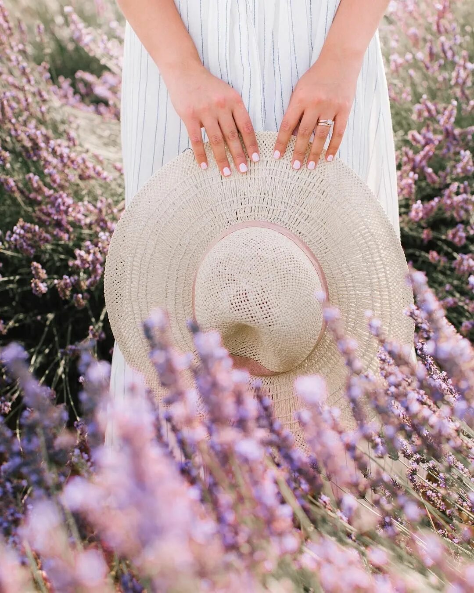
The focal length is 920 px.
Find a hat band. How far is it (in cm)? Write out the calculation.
Location: (309, 254)
Opposite edges: (260, 376), (267, 222)
Size in pixels = √((267 - 260)² + (376 - 222)²) = 154 px
True size ≈ 21.1 cm
Depth = focal length · true size / size in pixels = 920 · 21.1 / 154 = 126.1 cm
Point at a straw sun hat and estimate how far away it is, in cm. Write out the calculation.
Location: (258, 267)
Opposite edges: (109, 247), (410, 288)
Size in pixels = √((410 - 109)² + (288 - 247)²) = 304 px
True size ≈ 41.7 cm
Depth = focal length · true size / size in pixels = 920 · 41.7 / 304 = 126.2 cm
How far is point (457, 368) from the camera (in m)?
0.960
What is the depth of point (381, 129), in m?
1.452
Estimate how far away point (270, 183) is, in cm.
125.6
